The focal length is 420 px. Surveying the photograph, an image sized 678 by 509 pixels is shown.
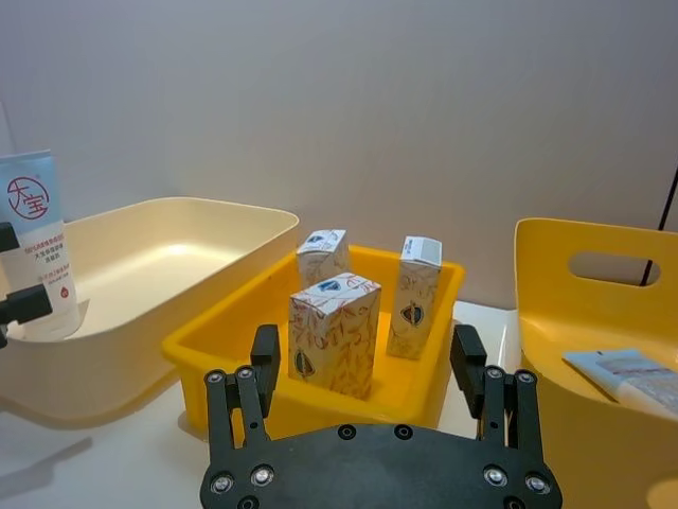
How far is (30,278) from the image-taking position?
0.376 m

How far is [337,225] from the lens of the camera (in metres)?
0.541

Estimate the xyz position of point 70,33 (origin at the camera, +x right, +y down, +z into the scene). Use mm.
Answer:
(-395, -323, 602)

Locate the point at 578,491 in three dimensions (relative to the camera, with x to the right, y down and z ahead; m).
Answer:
(0.113, 0.113, 0.196)

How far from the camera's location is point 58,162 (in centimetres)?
71.3

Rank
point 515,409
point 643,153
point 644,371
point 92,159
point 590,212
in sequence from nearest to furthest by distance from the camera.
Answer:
point 515,409, point 644,371, point 643,153, point 590,212, point 92,159

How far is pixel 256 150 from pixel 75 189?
15.49 inches

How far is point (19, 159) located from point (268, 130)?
0.266 meters

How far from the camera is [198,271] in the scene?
56.2 cm

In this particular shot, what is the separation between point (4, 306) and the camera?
226 mm

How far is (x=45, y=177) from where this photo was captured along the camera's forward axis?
38.5cm

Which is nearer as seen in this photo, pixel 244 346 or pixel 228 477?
pixel 228 477

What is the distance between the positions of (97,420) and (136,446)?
0.149 feet

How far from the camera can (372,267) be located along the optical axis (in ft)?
1.491

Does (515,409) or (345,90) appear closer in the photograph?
(515,409)

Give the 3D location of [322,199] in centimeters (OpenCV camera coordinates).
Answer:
(-2.3, -7.0, 53.6)

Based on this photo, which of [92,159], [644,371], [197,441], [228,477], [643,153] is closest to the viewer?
[228,477]

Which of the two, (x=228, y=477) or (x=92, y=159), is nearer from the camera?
(x=228, y=477)

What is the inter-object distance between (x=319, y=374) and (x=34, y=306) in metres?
0.176

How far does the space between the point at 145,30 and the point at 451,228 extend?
1.571 ft

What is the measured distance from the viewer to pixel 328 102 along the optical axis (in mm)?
488

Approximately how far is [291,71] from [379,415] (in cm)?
41.3

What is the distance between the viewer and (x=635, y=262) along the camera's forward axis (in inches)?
16.57
